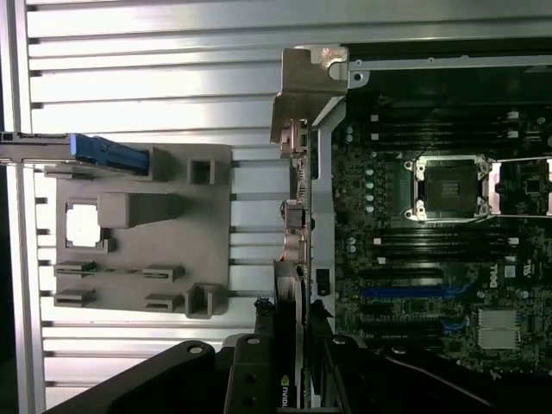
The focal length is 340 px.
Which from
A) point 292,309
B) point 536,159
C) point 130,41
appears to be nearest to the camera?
point 292,309

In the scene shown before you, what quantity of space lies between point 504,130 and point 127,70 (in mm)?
446

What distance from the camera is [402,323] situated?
391 millimetres

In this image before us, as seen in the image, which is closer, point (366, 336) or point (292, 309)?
point (292, 309)

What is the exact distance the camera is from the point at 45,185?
42.9cm

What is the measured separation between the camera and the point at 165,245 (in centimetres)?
42.0

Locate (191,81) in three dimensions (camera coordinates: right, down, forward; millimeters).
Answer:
(-102, -158, 413)

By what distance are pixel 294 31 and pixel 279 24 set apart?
0.020 meters

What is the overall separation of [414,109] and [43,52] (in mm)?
456

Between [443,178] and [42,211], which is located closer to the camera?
[443,178]

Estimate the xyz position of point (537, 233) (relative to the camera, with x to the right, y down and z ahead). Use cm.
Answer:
(29.5, 2.5, 37.7)

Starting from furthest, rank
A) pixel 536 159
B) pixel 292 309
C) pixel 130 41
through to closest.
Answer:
pixel 130 41
pixel 536 159
pixel 292 309

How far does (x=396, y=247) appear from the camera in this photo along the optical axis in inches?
15.18

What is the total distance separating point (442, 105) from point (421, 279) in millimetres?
196

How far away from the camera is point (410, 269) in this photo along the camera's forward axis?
386 mm

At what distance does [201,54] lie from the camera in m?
0.410

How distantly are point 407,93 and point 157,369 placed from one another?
31.7cm

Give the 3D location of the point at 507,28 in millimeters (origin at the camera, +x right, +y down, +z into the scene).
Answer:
(268, -210, 388)

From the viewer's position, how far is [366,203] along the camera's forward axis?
1.272ft

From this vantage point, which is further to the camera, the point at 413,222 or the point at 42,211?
the point at 42,211

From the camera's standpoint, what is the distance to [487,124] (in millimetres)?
372

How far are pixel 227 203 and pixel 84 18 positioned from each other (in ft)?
0.957

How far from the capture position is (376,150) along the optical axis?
0.384 meters
